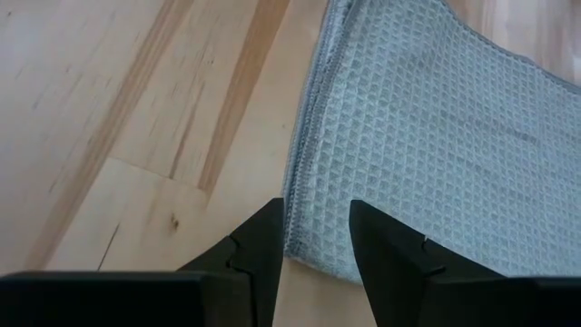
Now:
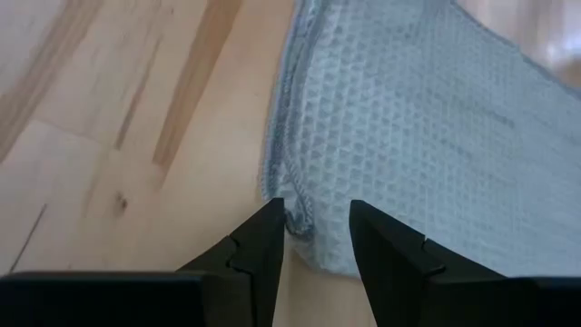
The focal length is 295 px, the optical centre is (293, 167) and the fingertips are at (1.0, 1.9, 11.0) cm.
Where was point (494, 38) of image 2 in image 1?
[511, 58]
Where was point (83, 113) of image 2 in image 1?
[145, 150]
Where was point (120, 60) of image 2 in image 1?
[172, 105]
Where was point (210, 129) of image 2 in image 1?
[243, 158]
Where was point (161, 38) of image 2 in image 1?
[203, 84]
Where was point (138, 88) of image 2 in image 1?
[186, 128]
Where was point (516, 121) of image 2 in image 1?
[539, 137]
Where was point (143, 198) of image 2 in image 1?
[191, 219]
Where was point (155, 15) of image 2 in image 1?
[198, 67]
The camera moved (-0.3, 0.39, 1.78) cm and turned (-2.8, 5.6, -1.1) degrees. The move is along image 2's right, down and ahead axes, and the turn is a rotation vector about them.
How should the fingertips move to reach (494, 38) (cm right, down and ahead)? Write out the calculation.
In image 1: (511, 58)
Lens distortion: small
Without the rotation = (511, 58) rotated by (2.8, -5.6, 1.1) degrees = (475, 53)
Parallax in x = 475 - 494 = -19 px
Pixels from centre = 475 - 293 = 182 px
Depth = (focal length × move right - pixels from centre × move ahead) / parallax = (295 × (-0.3) - 182 × 1.78) / (-19) = (-88.5 - 323.96) / (-19) = -412.46 / (-19) = 21.7 cm
Right of the camera ≈ 15.0 cm
Down from the camera ≈ -9.6 cm
Offset = (right, down, depth) - fingertips = (15.0, -9.6, 21.7) - (1.0, 1.9, 11.0) = (14.0, -11.5, 10.7) cm
Would closing now pinch that exact spot? no
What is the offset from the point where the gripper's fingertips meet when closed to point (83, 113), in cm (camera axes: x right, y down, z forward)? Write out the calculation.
In image 1: (145, 150)
Lens distortion: small
Without the rotation = (145, 150) rotated by (2.8, -5.6, 1.1) degrees = (107, 131)
Parallax in x = 107 - 83 = 24 px
Pixels from centre = 107 - 293 = -186 px
Depth = (focal length × move right - pixels from centre × move ahead) / parallax = (295 × (-0.3) - (-186) × 1.78) / 24 = (-88.5 - (-331.08)) / 24 = 242.58 / 24 = 10.1 cm
Right of the camera = (x - centre x) × depth / focal length = (83 - 293) × 10.1 / 295 = -7.2 cm
Down from the camera = (y - centre y) × depth / focal length = (113 - 167) × 10.1 / 295 = -1.8 cm
Offset = (right, down, depth) - fingertips = (-7.2, -1.8, 10.1) - (1.0, 1.9, 11.0) = (-8.2, -3.7, -0.9) cm
Would closing now pinch that exact spot? no
